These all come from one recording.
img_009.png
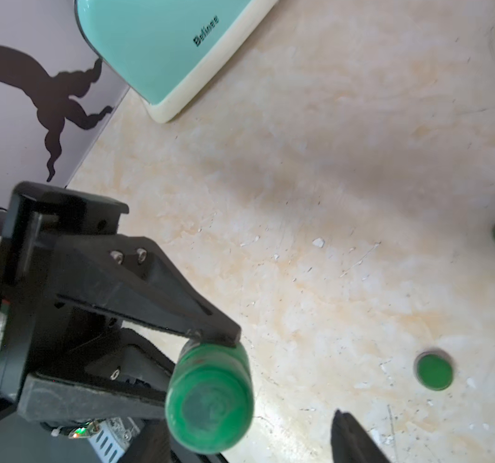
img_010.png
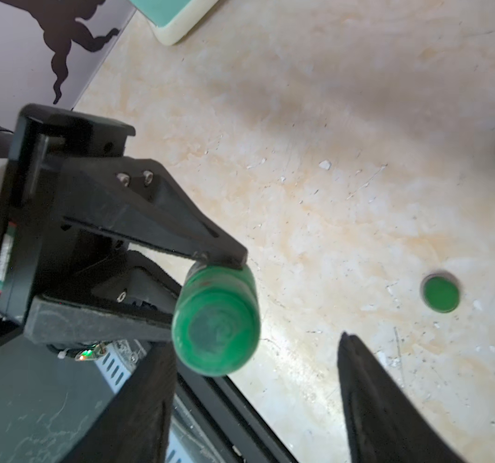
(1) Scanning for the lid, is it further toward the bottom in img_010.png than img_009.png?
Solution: no
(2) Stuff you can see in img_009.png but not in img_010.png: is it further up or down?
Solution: up
